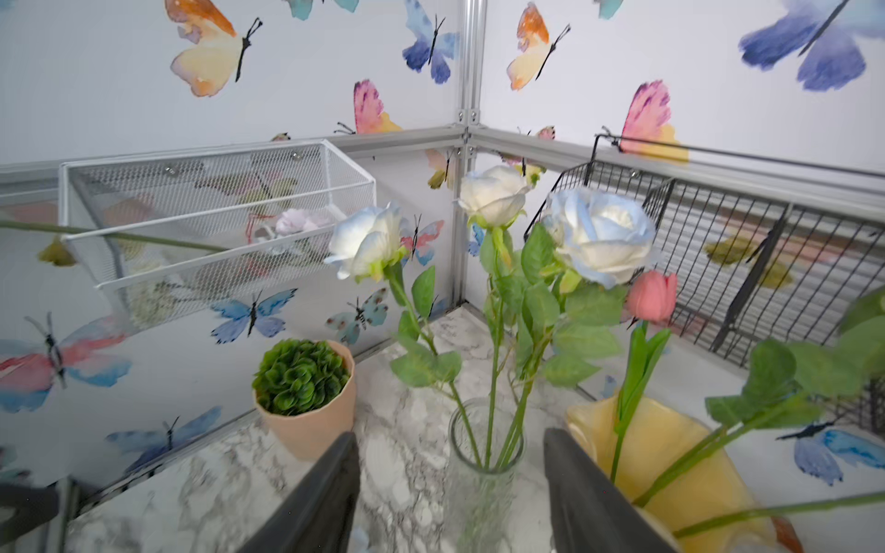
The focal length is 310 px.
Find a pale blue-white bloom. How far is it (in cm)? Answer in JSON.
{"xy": [600, 227], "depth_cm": 21.9}
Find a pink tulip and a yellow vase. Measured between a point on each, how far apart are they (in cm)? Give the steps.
Pink tulip: at (652, 292), depth ~ 27.3 cm
Yellow vase: at (708, 492), depth ~ 26.6 cm
Offset across the image ~ 16.7 cm
Depth offset = 27.3 - 26.6 = 0.7 cm
Straight-line distance = sqrt(offset across the image**2 + depth offset**2) = sqrt(16.7**2 + 0.7**2) = 16.7 cm
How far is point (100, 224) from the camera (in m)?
0.330
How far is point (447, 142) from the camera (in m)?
0.610
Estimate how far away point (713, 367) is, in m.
0.437
